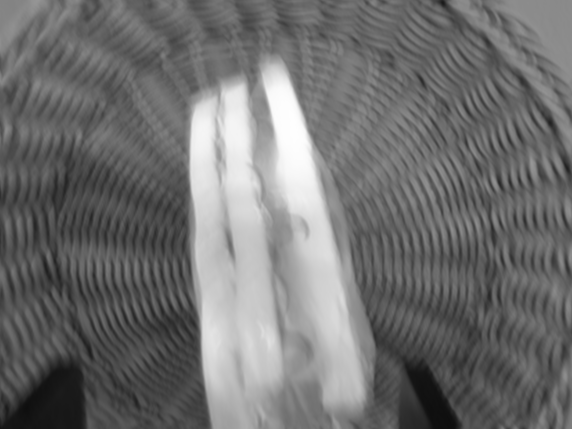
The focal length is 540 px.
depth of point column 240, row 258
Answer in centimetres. 18 cm
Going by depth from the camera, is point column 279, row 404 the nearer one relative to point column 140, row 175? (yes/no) yes
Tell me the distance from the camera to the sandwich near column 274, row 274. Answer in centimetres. 17 cm
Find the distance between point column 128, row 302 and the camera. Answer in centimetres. 27 cm
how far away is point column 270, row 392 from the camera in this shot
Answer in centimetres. 16 cm
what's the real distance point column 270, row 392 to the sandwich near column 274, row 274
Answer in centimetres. 4 cm
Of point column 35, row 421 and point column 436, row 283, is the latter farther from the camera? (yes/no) yes
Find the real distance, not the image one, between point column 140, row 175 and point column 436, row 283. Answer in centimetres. 16 cm
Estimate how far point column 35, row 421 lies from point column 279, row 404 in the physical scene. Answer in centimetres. 7 cm
